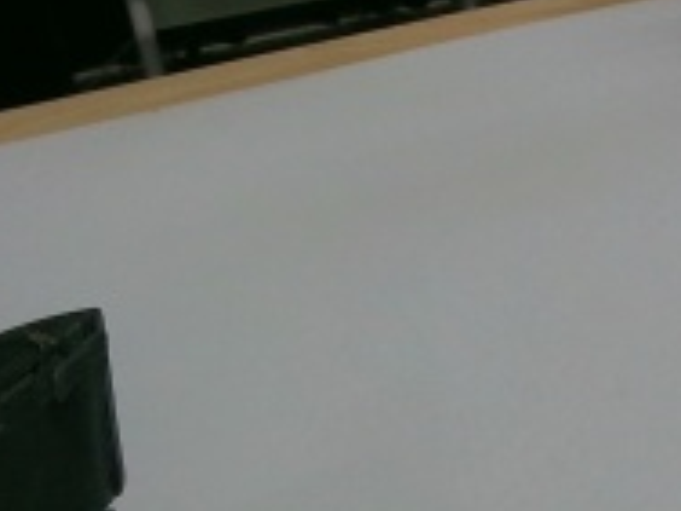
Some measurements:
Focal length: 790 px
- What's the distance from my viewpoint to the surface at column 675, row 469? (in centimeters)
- Roughly 19.9 centimetres
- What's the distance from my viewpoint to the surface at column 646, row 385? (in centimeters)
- Roughly 22.5 centimetres
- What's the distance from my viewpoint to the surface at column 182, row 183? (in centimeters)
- Roughly 35.8 centimetres
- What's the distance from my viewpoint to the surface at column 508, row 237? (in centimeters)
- Roughly 29.8 centimetres
